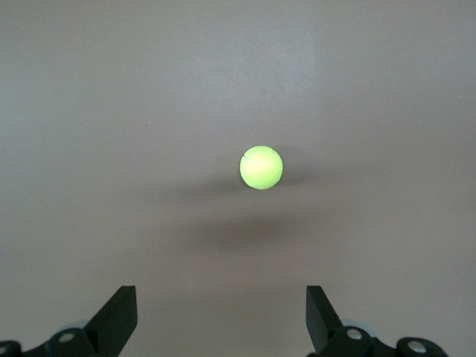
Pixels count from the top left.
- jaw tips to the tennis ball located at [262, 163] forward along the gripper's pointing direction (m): 0.275
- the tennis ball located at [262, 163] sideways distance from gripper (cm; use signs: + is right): 4.2
